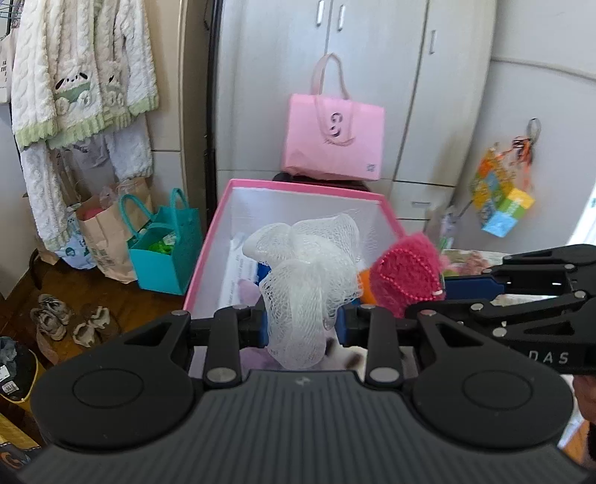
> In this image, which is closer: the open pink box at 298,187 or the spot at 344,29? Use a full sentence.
Weighing the open pink box at 298,187 against the spot at 344,29 for camera distance, the nearer is the open pink box at 298,187.
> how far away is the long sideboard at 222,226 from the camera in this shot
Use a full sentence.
I can't answer that: there isn't a long sideboard in the photo.
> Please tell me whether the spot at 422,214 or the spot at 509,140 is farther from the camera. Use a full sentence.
Between the spot at 422,214 and the spot at 509,140, the object deeper in the scene is the spot at 422,214.
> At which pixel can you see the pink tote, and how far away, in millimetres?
332,145, 865 millimeters
